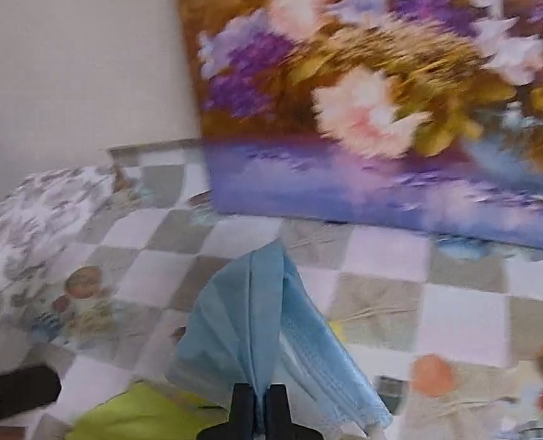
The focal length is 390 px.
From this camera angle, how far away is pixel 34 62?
47.9 centimetres

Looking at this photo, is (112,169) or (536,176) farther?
(112,169)

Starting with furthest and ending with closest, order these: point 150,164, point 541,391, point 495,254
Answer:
point 150,164, point 495,254, point 541,391

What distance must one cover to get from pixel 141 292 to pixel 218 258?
0.077m

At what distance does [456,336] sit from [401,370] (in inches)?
1.86

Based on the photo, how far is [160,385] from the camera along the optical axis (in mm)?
255

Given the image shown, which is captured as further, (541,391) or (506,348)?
(506,348)

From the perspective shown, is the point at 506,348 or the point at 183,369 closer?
the point at 183,369

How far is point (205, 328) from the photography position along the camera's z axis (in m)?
0.147

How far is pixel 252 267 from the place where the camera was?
0.490 feet

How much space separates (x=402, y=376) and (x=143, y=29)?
1.433 feet

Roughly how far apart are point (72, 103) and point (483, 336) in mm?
581

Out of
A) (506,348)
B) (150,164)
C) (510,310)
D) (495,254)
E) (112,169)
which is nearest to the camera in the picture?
(506,348)

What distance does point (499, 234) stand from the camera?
282mm

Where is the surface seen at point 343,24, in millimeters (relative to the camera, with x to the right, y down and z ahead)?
(54, -149, 263)

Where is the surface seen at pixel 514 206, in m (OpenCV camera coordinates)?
(0.193, -0.019, 0.267)

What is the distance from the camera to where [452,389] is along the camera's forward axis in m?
0.207

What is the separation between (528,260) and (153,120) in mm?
450

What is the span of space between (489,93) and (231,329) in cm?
24.4

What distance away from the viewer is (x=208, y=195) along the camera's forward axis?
0.418 m

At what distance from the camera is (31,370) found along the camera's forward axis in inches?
5.12

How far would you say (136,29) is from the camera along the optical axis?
1.324 feet

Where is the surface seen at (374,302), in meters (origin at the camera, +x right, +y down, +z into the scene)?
(0.075, 0.059, 0.271)
